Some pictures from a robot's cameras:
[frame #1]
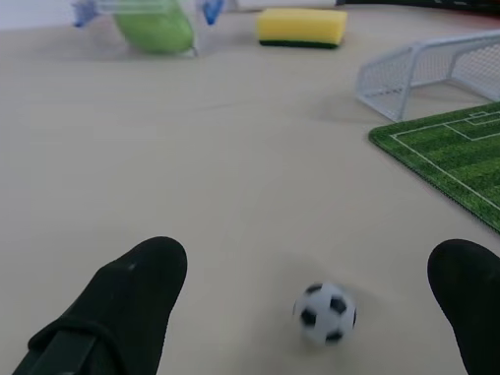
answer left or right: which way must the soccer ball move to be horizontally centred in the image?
Left.

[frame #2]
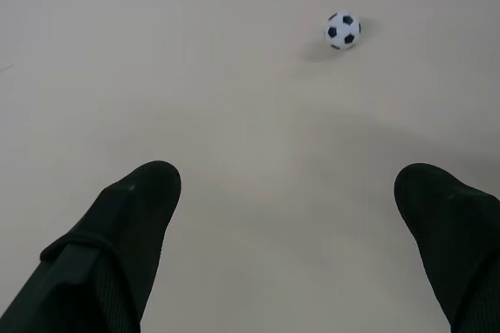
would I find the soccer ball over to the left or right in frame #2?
Right.

